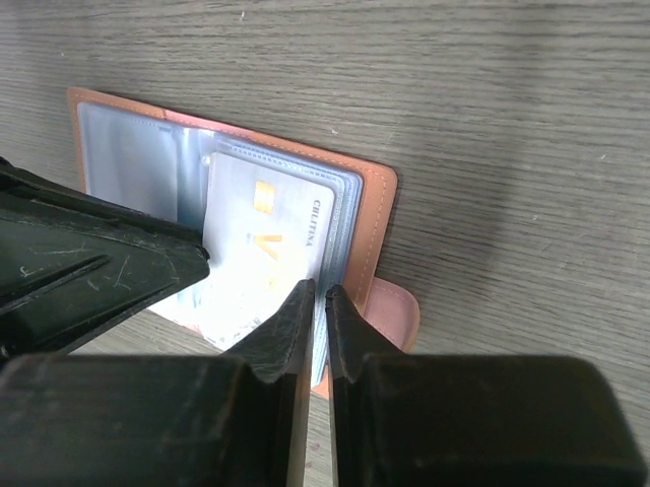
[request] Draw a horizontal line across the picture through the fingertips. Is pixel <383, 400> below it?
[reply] yes
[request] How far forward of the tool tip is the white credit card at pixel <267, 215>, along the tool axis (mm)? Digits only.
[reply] 22
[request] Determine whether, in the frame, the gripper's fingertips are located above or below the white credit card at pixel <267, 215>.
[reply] below
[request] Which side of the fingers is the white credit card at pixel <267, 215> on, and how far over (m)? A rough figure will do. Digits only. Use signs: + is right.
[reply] -0.02
